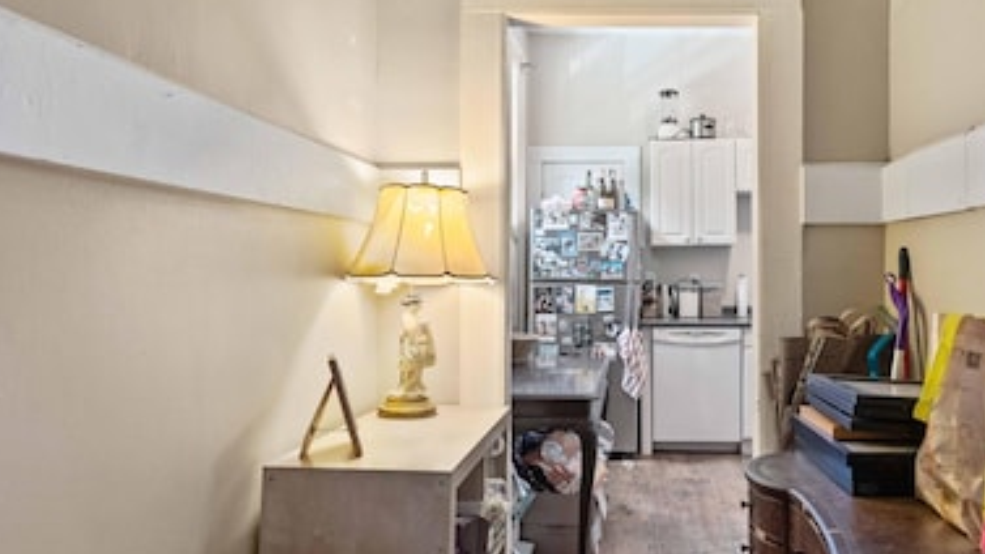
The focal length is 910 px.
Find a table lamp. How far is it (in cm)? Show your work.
Pixel: (411, 262)
Endpoints: (406, 416), (424, 184)
Size in pixels = √((424 - 406)² + (416 - 184)²) = 233 px
Real size ≈ 56.6 cm
Depth = focal length · real size / size in pixels = 910 · 56.6 / 233 = 221.1 cm
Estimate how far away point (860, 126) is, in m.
2.551
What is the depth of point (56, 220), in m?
1.266
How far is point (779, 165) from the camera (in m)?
2.534
